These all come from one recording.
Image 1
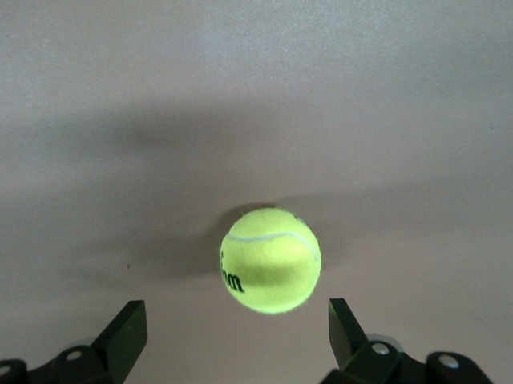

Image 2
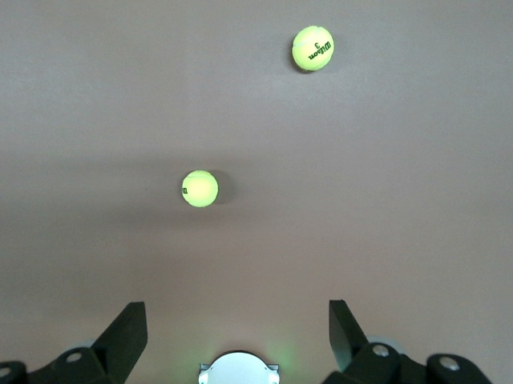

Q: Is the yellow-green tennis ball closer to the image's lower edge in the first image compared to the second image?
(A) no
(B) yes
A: (B)
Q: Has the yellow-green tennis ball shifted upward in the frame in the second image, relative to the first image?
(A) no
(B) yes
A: (B)
